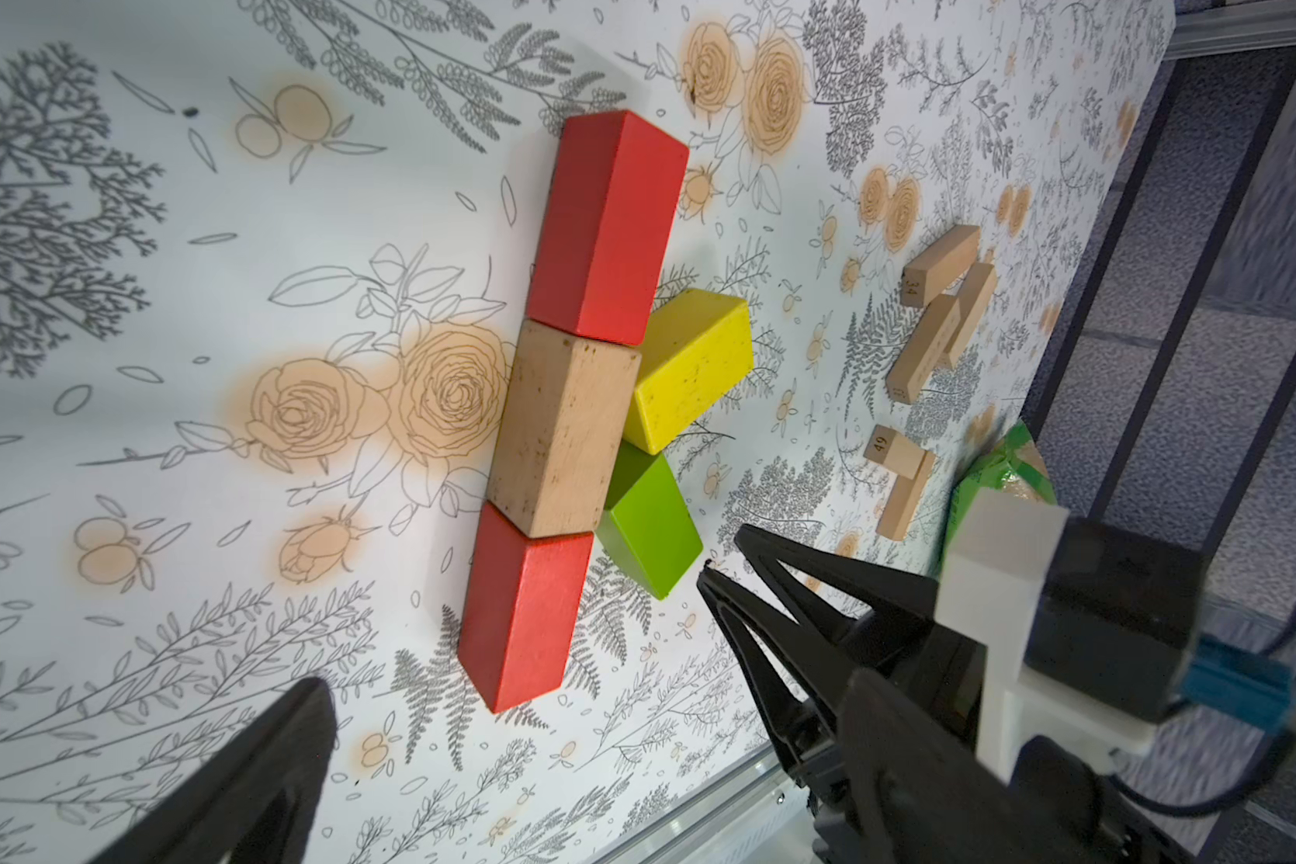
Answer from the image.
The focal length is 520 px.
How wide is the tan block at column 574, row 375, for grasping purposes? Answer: Close to 3.8 cm.
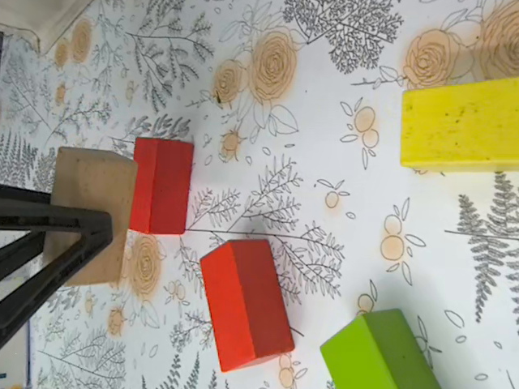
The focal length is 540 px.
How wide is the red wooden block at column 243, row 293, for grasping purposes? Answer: Close to 4.0 cm.
